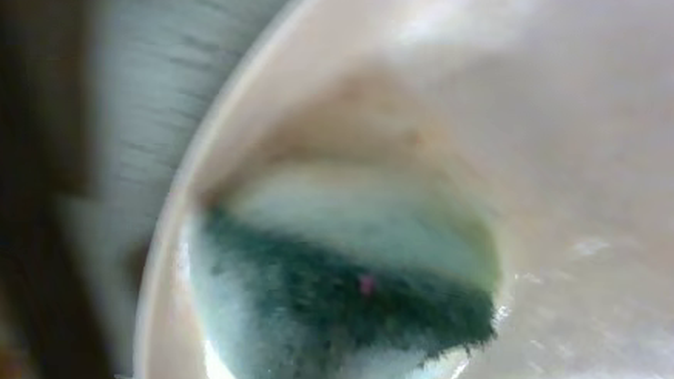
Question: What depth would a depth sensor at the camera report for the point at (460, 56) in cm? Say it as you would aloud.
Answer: Eight centimetres.

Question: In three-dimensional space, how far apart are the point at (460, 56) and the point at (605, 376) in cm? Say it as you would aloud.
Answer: Six centimetres.

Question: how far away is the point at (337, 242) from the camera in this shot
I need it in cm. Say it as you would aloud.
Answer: Eight centimetres.

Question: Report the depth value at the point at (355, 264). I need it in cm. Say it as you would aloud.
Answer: Eight centimetres.

